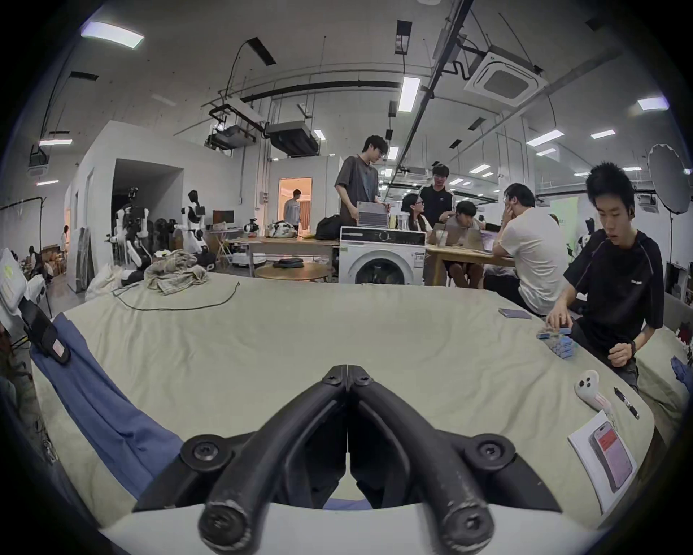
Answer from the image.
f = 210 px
Q1. What's the camera-distance offset of the spot at pixel (381, 131) beyond the spot at pixel (253, 322)? Roughly is fine. Spell it out.
A1. Five hundred ninety-nine centimetres.

Q2. Are the camera and the spot at pixel (408, 388) less than 10 centimetres apart? Return a boolean.
A2. False

Q3. The spot at pixel (492, 416) and the spot at pixel (454, 269): distance? Roughly is fine. Spell it out.
A3. One hundred ninety-five centimetres.

Q4. Which has the lower depth value, the spot at pixel (467, 275) or the spot at pixel (492, 416)?
A4. The spot at pixel (492, 416).

Q5. Distance between the spot at pixel (381, 131) and the spot at pixel (253, 322) please
Roughly is fine. Spell it out.
A5. Eight hundred forty-seven centimetres.

Q6. Compare the spot at pixel (454, 269) with the spot at pixel (291, 362): which one is closer to the camera?
A6. The spot at pixel (291, 362).

